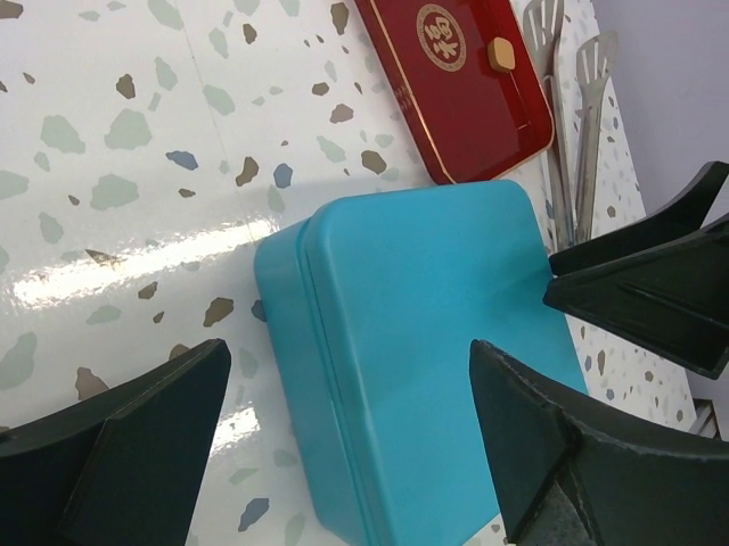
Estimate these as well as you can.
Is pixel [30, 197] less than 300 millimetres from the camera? yes
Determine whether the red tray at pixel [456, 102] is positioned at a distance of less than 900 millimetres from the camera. yes
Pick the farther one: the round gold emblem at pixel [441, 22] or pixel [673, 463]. the round gold emblem at pixel [441, 22]
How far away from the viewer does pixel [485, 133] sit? 378 millimetres
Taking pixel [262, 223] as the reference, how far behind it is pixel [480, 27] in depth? 136 millimetres
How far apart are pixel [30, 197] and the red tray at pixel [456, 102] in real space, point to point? 296 millimetres
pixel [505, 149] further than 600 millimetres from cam no
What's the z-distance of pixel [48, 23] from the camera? 204 millimetres
